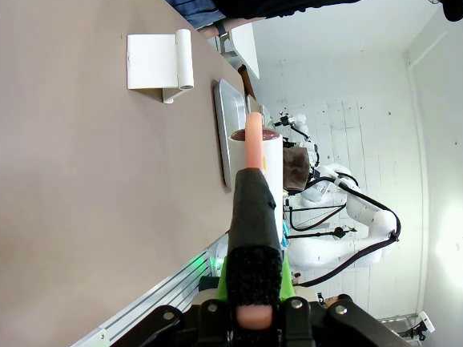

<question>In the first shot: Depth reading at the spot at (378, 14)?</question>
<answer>Maybe 2.53m.</answer>
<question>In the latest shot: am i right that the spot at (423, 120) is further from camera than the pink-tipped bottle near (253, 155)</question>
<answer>yes</answer>
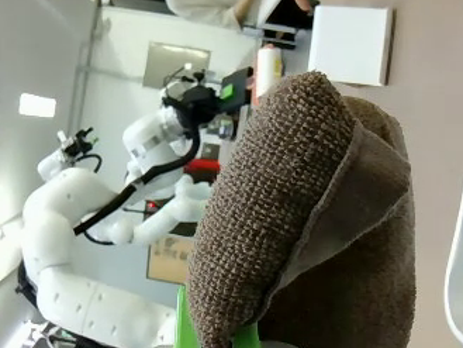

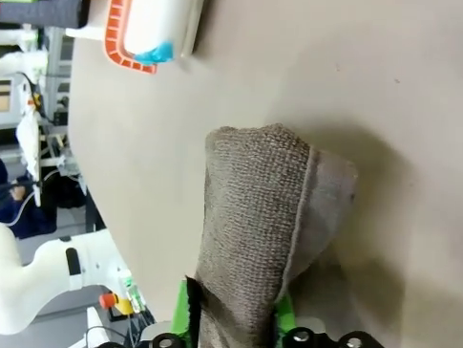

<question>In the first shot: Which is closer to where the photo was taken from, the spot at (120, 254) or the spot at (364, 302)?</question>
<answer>It looks like the spot at (120, 254) is nearer.</answer>
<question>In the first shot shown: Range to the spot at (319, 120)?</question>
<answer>I'd say 3.67m.</answer>
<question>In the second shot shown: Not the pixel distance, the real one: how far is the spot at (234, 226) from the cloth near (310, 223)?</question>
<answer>It's about 0.02m.</answer>
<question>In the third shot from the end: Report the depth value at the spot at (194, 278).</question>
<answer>The spot at (194, 278) sits about 0.91m away.</answer>
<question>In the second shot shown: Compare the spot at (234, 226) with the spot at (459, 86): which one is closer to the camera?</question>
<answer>The spot at (234, 226).</answer>
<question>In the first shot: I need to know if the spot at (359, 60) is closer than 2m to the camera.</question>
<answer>no</answer>
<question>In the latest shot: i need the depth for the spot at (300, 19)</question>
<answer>0.19m, roughly.</answer>
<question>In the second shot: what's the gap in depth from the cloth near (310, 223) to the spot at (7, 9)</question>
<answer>That's about 3.19m.</answer>
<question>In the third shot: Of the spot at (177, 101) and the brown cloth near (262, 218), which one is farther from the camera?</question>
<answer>The more distant is the spot at (177, 101).</answer>
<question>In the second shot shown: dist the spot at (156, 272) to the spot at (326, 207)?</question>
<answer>roughly 3.24m</answer>
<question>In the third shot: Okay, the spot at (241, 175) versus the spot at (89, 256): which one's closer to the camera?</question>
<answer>The spot at (241, 175).</answer>
